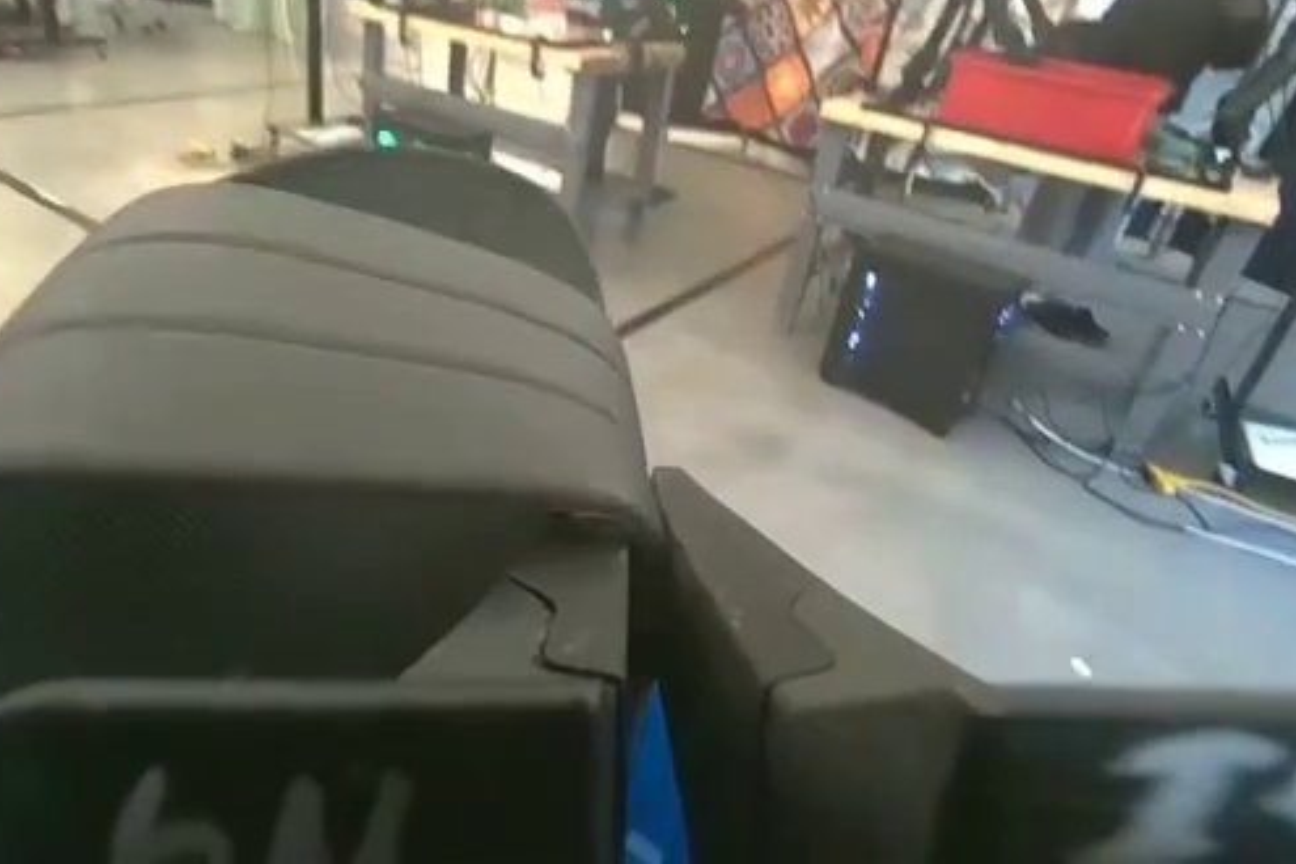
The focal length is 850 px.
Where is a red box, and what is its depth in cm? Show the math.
Pixel: (1061, 106)
Edges: (1046, 148), (1062, 60)
Size in pixels = √((1062 - 1046)² + (148 - 60)²) = 89 px
Real size ≈ 25.6 cm
Distance from the camera = focal length · real size / size in pixels = 850 · 25.6 / 89 = 244.5 cm
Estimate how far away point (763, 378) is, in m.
2.839
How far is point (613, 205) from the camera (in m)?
3.656
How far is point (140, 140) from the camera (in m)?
4.235
